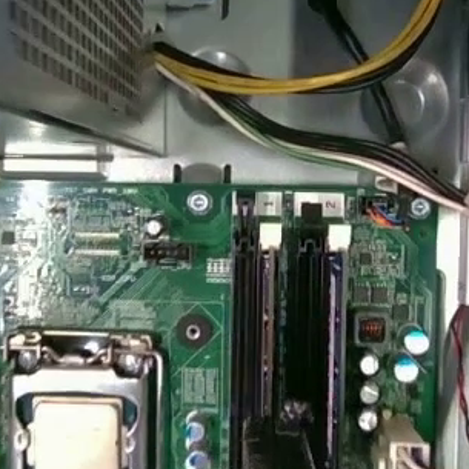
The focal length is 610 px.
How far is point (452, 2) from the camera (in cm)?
20.6
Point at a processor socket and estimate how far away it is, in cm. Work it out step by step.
Position in the image: (86, 388)
Endpoints: (11, 426), (162, 426)
Size in the image = 162 - 11 = 151 px
Physical size ≈ 5.0 cm
Depth = focal length · physical size / size in the image = 610 · 5.0 / 151 = 20.2 cm
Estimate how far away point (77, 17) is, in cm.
11.3
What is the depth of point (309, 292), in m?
0.187
